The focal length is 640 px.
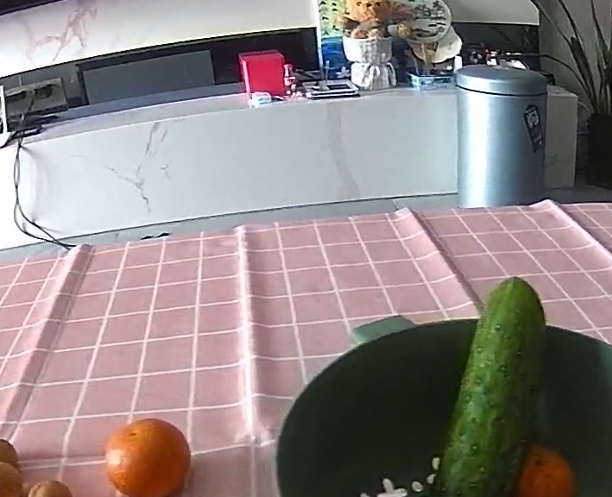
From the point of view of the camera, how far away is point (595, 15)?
6.162ft

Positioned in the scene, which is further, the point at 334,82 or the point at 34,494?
the point at 334,82

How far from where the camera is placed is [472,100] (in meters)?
1.591

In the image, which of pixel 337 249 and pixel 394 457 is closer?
pixel 394 457

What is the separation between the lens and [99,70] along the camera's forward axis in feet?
6.150

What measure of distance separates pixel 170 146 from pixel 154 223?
0.746ft

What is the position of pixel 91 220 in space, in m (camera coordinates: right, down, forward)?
(-0.596, -0.091, 1.755)

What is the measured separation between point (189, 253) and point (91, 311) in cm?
12.3

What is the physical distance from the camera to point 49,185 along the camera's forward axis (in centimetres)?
169.6

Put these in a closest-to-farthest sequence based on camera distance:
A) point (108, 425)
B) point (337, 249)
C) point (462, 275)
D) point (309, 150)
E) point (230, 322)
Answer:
point (108, 425) → point (230, 322) → point (462, 275) → point (337, 249) → point (309, 150)

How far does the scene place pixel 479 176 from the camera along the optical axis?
166.1cm

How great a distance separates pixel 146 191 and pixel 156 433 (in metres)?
1.502

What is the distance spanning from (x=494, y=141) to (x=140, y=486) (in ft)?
4.795

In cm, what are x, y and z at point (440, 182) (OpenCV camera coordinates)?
(38.9, -19.8, 184.7)

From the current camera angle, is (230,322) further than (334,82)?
No

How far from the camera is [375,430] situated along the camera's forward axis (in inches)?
12.06

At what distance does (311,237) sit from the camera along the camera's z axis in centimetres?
62.2

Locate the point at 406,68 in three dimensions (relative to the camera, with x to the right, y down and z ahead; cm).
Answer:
(30.9, -54.7, 189.2)

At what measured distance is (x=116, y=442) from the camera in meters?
0.313

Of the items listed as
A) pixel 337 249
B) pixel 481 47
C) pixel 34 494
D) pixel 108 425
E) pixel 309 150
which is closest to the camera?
pixel 34 494

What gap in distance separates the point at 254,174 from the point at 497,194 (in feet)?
2.145

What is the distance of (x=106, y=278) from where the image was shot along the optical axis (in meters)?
0.577

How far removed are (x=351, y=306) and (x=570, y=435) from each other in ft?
0.729
